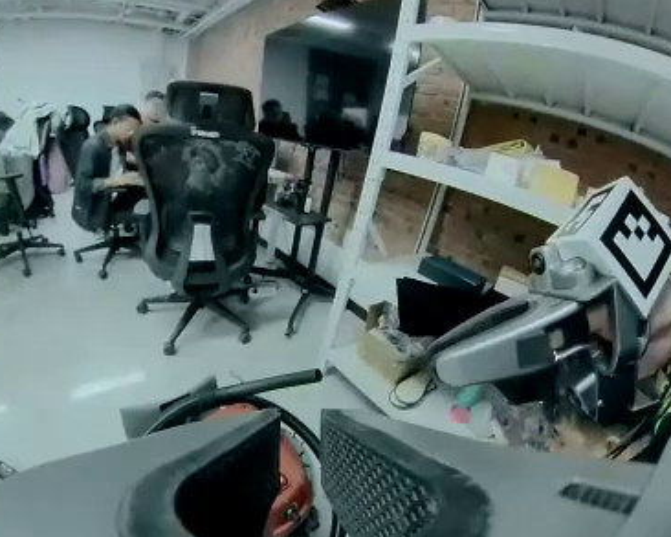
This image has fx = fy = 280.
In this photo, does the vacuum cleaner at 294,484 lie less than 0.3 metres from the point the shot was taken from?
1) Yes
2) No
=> 2) No
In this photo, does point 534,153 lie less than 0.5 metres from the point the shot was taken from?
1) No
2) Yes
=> 1) No
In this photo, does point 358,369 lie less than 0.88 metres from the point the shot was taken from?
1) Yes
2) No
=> 2) No
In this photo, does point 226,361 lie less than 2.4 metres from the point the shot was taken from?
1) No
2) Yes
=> 2) Yes
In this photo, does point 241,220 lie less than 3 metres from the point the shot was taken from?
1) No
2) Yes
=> 2) Yes
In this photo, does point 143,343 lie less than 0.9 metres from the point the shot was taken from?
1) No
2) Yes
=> 1) No
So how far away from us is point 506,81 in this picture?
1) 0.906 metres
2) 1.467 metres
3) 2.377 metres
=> 1) 0.906 metres
